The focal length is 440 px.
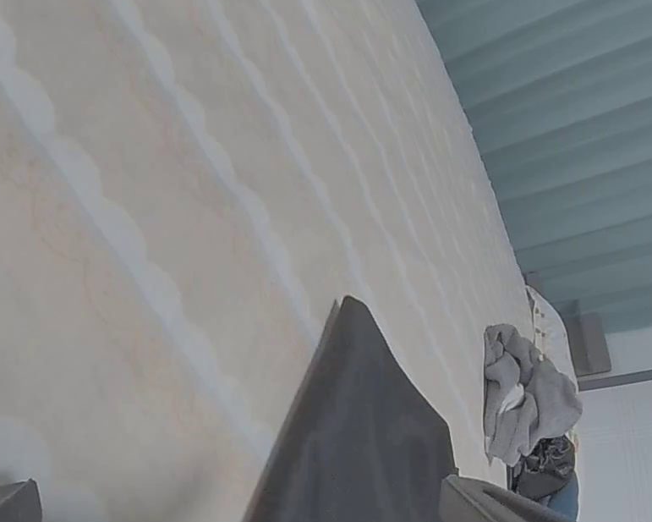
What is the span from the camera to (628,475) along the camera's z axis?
1157 millimetres

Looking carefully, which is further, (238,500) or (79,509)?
(238,500)

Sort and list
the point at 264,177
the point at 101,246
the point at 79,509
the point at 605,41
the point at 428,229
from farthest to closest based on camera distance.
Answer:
the point at 605,41
the point at 428,229
the point at 264,177
the point at 101,246
the point at 79,509

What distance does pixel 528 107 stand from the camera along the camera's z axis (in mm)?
1450

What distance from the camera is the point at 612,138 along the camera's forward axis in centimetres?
140.0

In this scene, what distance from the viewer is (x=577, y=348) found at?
1673 mm

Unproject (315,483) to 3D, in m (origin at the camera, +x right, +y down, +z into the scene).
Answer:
(-0.002, 0.106, 0.196)

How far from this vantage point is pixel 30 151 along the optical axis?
0.12 metres

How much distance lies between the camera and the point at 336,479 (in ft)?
0.70

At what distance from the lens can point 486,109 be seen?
150.1 centimetres

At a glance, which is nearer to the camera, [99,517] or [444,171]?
[99,517]

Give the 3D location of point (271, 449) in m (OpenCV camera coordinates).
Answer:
(-0.023, 0.087, 0.191)

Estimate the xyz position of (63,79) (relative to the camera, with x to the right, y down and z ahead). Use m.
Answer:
(-0.095, -0.069, 0.138)

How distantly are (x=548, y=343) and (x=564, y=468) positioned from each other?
640 mm

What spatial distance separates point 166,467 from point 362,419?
0.14 m

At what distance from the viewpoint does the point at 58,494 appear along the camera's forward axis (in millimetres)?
102

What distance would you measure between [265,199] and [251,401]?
0.351 ft

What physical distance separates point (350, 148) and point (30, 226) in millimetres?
281

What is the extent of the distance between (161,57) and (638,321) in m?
2.09

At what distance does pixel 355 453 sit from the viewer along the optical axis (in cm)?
23.5

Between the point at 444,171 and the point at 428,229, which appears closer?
the point at 428,229

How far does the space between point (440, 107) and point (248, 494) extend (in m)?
0.82

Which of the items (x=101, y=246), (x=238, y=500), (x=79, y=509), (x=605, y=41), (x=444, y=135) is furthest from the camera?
(x=605, y=41)
